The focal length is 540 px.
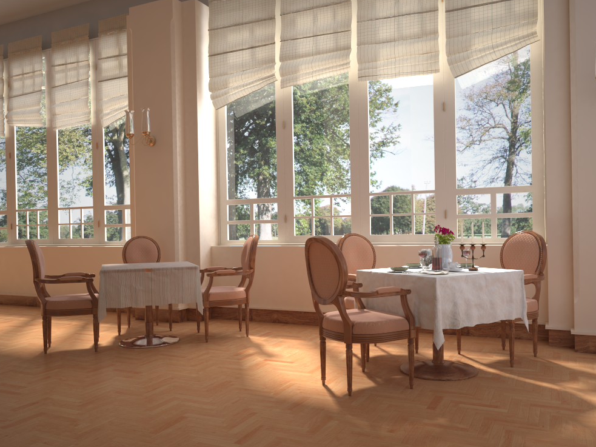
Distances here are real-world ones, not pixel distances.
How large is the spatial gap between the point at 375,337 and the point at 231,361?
1361 mm

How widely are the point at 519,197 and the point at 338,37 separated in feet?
7.46

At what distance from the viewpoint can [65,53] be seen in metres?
7.08

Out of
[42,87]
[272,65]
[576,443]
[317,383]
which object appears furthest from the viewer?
[42,87]

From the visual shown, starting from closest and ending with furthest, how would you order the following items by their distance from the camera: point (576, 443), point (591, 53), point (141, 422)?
point (576, 443) < point (141, 422) < point (591, 53)

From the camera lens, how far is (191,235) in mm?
5807

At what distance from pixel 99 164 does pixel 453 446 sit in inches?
229

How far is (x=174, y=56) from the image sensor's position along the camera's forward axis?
226 inches

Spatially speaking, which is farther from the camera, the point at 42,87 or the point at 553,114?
the point at 42,87

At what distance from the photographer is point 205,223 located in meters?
5.86

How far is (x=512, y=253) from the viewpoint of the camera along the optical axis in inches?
163

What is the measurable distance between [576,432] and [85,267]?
5856 millimetres

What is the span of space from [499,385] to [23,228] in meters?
6.67

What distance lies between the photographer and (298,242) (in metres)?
5.63

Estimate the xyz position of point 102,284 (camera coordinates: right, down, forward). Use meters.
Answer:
(-1.55, 0.48, 4.25)

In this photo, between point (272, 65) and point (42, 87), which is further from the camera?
point (42, 87)

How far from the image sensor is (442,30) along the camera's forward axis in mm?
4987

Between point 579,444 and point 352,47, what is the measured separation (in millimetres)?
4128

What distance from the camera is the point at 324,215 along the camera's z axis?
18.1ft

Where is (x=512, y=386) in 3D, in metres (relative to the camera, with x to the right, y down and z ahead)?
(1.30, 0.98, 3.23)

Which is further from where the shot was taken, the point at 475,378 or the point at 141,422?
the point at 475,378

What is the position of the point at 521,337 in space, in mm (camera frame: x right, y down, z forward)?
(1899, 968, 4536)

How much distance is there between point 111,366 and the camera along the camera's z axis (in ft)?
12.8
